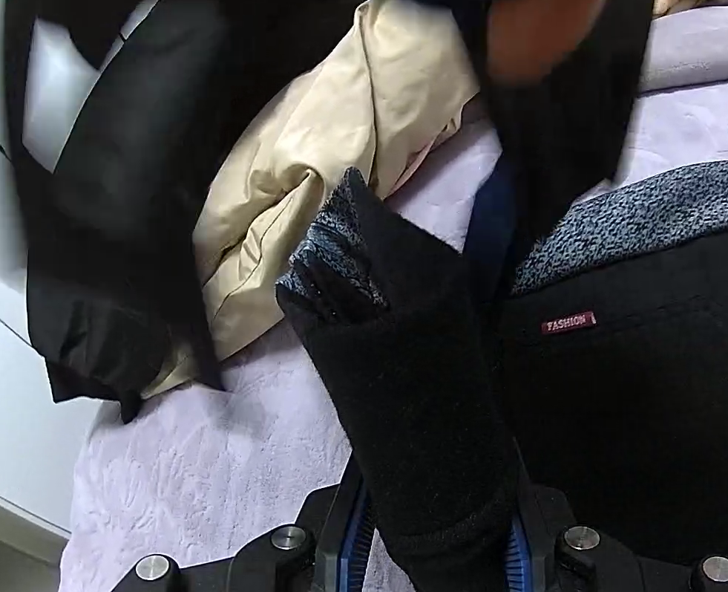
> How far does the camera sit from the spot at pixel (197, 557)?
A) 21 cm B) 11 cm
A
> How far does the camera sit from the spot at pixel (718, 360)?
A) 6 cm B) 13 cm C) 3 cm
B
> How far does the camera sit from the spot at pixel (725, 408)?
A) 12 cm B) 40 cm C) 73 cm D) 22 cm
A
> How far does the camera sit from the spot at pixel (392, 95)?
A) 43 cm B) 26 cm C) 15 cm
B
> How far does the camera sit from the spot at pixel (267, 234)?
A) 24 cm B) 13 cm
A
